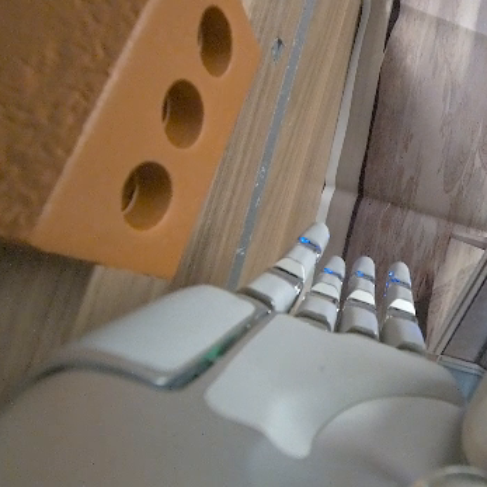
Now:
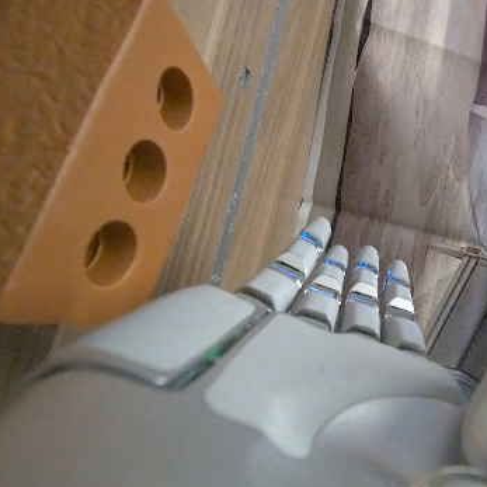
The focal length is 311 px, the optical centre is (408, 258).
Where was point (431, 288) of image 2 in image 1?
[452, 278]
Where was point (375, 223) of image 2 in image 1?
[397, 210]
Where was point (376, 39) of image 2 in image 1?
[406, 22]
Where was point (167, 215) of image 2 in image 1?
[203, 167]
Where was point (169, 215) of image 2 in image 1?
[204, 167]
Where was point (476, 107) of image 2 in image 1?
out of view
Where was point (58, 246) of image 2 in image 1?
[96, 177]
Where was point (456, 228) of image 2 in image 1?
[481, 217]
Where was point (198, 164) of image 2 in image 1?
[234, 119]
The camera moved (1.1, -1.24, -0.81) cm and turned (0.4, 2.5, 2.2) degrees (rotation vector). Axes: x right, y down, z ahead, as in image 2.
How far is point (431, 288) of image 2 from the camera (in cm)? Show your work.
In image 1: (452, 278)
Lens distortion: small
With the camera's turn undone = (452, 278) rotated by (-0.4, -2.5, -2.2) degrees = (439, 279)
Shift in y = 279 − 288 = -9 px, too small to triangulate
Depth ≈ 44.4 cm
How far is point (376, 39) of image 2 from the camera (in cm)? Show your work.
In image 1: (406, 22)
Lens distortion: small, but non-square pixels can throw off triangulation
Depth ≈ 42.4 cm
